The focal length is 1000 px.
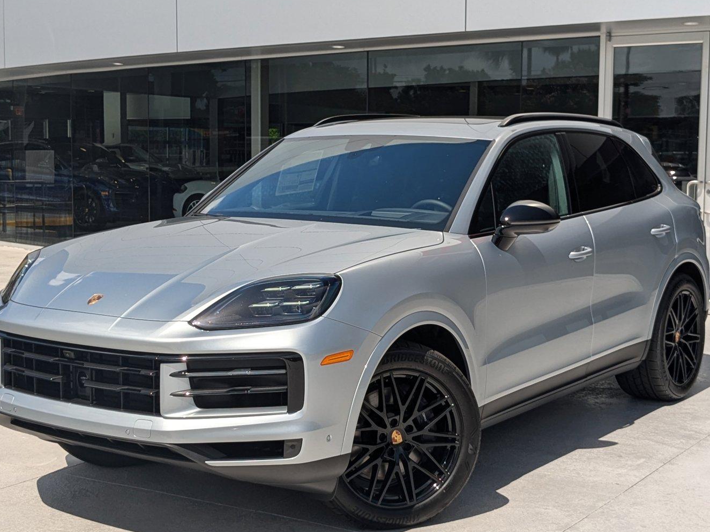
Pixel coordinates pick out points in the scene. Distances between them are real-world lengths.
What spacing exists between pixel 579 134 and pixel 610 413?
182 centimetres

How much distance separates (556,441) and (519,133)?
5.85 feet

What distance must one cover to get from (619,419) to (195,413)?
3386 millimetres

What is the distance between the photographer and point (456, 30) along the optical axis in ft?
35.8

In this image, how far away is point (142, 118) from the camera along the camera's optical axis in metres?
15.2

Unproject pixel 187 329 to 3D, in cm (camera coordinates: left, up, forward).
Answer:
(63, -24, 375)

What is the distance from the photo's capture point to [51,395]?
4.06 meters

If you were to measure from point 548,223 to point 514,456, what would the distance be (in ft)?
4.63

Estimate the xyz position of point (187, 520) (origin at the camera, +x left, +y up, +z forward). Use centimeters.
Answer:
(74, -112, 438)

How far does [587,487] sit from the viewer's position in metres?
4.88

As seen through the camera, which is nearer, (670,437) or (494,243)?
(494,243)

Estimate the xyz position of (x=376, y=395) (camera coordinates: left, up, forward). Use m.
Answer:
(-0.09, -0.54, 4.11)

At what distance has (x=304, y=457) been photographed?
3.77 metres

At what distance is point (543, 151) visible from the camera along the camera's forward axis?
5.47 m

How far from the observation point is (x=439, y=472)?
433 centimetres

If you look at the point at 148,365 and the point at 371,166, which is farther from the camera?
the point at 371,166

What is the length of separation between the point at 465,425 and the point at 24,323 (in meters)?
1.92

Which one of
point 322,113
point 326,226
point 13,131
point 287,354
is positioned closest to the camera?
point 287,354

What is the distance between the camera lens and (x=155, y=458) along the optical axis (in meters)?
3.81

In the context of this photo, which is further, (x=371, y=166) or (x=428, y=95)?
(x=428, y=95)

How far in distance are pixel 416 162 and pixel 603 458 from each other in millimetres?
1902

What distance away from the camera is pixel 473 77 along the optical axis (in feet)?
39.0

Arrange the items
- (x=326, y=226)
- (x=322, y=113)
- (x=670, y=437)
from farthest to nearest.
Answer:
(x=322, y=113), (x=670, y=437), (x=326, y=226)
